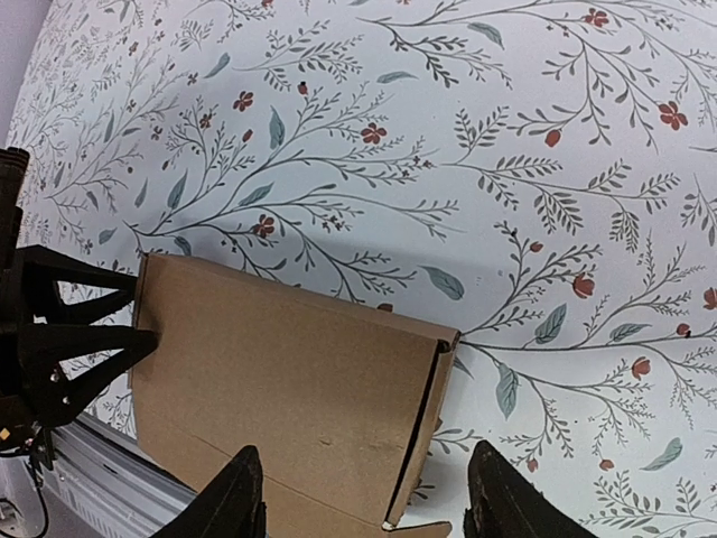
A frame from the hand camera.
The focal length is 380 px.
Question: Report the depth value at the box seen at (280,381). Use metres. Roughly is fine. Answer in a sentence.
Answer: By my estimate, the box seen at (280,381) is 0.17 meters from the camera.

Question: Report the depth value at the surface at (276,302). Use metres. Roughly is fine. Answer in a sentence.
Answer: By my estimate, the surface at (276,302) is 0.17 meters from the camera.

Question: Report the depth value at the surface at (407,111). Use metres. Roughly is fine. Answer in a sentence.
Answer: By my estimate, the surface at (407,111) is 0.21 meters from the camera.

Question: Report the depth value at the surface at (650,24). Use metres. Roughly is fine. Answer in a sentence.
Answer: By my estimate, the surface at (650,24) is 0.16 meters from the camera.

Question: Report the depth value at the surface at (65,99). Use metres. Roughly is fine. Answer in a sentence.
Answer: By my estimate, the surface at (65,99) is 0.35 meters from the camera.

